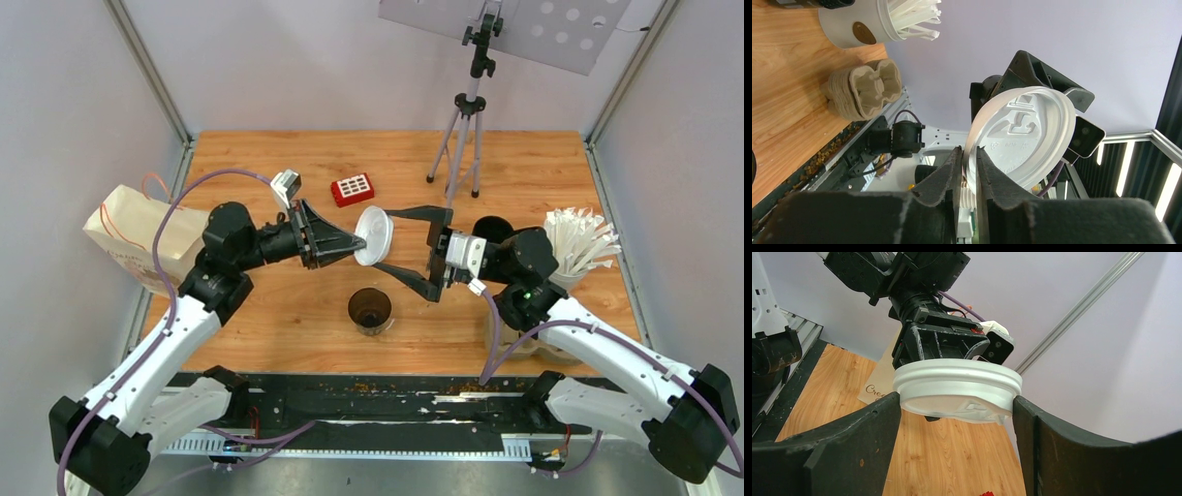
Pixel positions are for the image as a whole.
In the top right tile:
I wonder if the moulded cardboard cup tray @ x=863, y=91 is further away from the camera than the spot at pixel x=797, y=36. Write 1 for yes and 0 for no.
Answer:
1
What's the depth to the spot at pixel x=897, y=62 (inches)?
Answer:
The z-distance from the camera to the spot at pixel x=897, y=62 is 31.0 inches.
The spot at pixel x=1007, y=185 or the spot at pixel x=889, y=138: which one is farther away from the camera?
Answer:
In terms of distance to the camera, between the spot at pixel x=1007, y=185 and the spot at pixel x=889, y=138 the larger belongs to the spot at pixel x=889, y=138.
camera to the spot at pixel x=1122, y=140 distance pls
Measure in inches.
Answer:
The spot at pixel x=1122, y=140 appears at a camera distance of 33.1 inches.
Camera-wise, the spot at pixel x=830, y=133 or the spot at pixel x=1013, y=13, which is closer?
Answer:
Depth-wise, of the spot at pixel x=830, y=133 and the spot at pixel x=1013, y=13, the nearer is the spot at pixel x=830, y=133.
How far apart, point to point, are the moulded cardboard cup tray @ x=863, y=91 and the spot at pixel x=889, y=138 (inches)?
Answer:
Straight-line distance, the moulded cardboard cup tray @ x=863, y=91 to the spot at pixel x=889, y=138: 5.1 inches.
